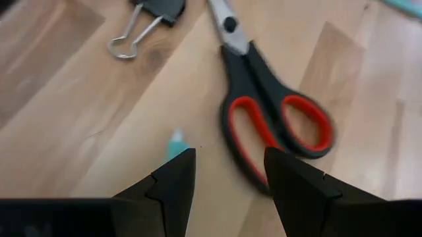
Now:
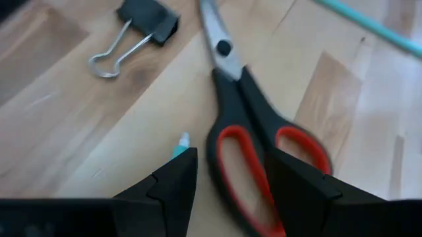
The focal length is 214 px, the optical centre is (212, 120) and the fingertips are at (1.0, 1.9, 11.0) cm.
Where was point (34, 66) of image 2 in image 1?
[61, 52]
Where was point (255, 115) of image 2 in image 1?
[261, 87]
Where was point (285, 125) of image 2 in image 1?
[290, 94]
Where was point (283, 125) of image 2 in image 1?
[288, 94]
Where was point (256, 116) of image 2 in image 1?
[262, 87]
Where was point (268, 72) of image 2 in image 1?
[272, 45]
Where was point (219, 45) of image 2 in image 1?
[226, 22]
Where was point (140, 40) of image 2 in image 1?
[152, 22]
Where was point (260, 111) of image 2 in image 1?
[266, 82]
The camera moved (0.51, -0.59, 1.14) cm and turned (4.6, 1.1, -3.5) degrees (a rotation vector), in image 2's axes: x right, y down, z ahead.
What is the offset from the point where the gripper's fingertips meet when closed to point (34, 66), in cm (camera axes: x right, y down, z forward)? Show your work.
Match in image 1: (61, 52)
Lens distortion: small
With the camera's turn undone = (61, 52) rotated by (-4.6, -1.1, 3.5) degrees = (62, 61)
Parallax in x = 62 − 34 = 28 px
Pixels from centre = 62 − 212 = -150 px
Depth = (focal length × move right − pixels from centre × move ahead) ÷ parallax = (214 × 0.51 − (-150) × 1.14) ÷ 28 = (109.14 − (-171)) ÷ 28 = 280.14 ÷ 28 = 10.0 cm
Right of the camera = (x − centre x) × depth ÷ focal length = (34 − 212) × 10.0 ÷ 214 = -8.3 cm
Down from the camera = (y − centre y) × depth ÷ focal length = (66 − 120) × 10.0 ÷ 214 = -2.5 cm
From the fingertips = (right, down, depth) − fingertips = (-8.3, -2.5, 10.0) − (1.0, 1.9, 11.0) = (-9.3, -4.4, -1.0) cm
Is that point where the fingertips would close? no
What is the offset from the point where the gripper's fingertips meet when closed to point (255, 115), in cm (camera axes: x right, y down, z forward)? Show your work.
Match in image 1: (261, 87)
Lens distortion: small
With the camera's turn undone = (261, 87) rotated by (-4.6, -1.1, 3.5) degrees = (258, 107)
Parallax in y = 107 − 115 = -8 px, too small to triangulate
Estimated depth ≈ 12.0 cm
Right of the camera = (x − centre x) × depth ÷ focal length = (255 − 212) × 12.0 ÷ 214 = 2.4 cm
Down from the camera = (y − centre y) × depth ÷ focal length = (115 − 120) × 12.0 ÷ 214 = -0.3 cm
From the fingertips = (right, down, depth) − fingertips = (2.4, -0.3, 12.0) − (1.0, 1.9, 11.0) = (1.4, -2.2, 1.0) cm
Is that point where the fingertips would close? no
